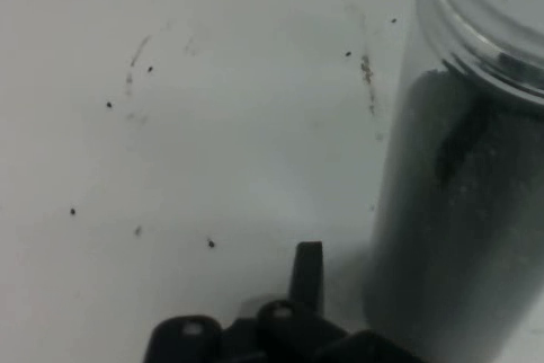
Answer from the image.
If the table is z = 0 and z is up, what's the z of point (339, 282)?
Its height is 0.0 cm.

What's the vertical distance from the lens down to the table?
It's 26.2 cm up.

